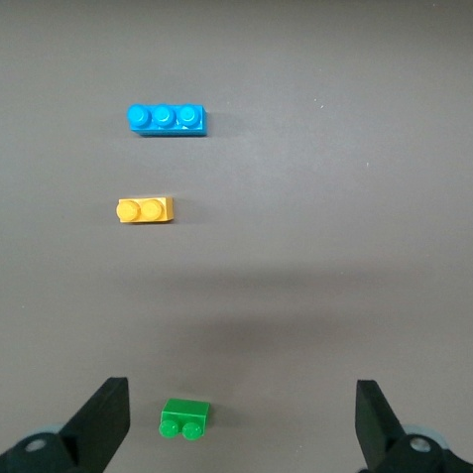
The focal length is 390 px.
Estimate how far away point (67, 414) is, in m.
0.57
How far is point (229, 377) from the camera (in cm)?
57.0
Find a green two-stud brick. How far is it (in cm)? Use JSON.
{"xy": [182, 416], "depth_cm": 53.5}
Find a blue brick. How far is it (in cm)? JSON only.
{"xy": [161, 119], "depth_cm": 48.2}
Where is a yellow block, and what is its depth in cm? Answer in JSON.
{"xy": [152, 208], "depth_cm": 49.6}
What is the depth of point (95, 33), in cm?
51.6
